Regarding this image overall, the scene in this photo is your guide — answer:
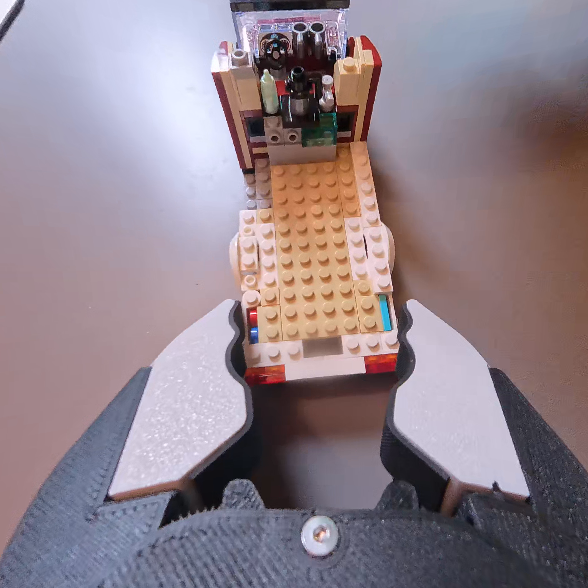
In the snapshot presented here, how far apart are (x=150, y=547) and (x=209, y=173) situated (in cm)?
17.7

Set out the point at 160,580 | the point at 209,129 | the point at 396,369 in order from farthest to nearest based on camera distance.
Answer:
1. the point at 209,129
2. the point at 396,369
3. the point at 160,580

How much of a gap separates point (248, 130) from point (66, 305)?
12.0cm

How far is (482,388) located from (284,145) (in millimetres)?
131

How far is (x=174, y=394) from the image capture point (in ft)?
0.27

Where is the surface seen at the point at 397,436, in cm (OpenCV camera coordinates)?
(2.4, 3.3, 6.5)

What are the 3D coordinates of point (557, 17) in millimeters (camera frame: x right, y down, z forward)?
(185, -190, 219)

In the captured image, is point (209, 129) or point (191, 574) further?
point (209, 129)

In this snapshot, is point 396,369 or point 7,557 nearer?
point 7,557

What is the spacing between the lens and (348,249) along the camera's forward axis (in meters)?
0.14

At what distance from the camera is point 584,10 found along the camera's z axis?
0.723 feet

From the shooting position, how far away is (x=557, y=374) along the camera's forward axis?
130 millimetres

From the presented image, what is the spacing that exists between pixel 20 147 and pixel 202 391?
204 mm

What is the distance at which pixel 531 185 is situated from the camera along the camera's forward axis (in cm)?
17.0

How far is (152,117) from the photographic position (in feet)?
0.67

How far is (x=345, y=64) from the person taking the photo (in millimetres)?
130

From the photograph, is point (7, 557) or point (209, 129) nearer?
point (7, 557)

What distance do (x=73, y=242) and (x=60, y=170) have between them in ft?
0.16

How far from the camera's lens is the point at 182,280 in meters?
0.16

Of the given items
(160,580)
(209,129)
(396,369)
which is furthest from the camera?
(209,129)

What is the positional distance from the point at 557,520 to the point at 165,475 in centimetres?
7.4

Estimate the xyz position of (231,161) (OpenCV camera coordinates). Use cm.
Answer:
(-3.3, -7.3, 18.8)

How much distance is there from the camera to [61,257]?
6.75 inches
